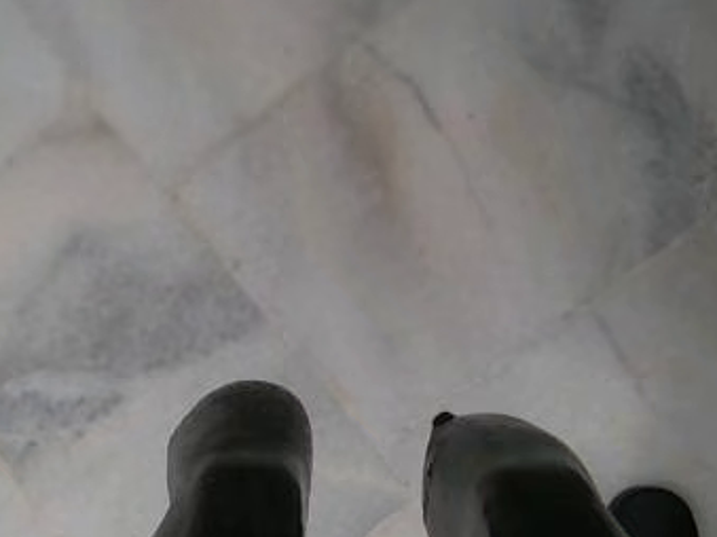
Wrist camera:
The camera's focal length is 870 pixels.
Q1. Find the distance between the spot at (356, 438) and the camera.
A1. 656 mm

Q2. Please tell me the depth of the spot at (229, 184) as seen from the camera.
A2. 702 mm

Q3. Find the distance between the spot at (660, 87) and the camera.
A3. 678 mm

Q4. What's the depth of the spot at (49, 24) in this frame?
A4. 750 mm

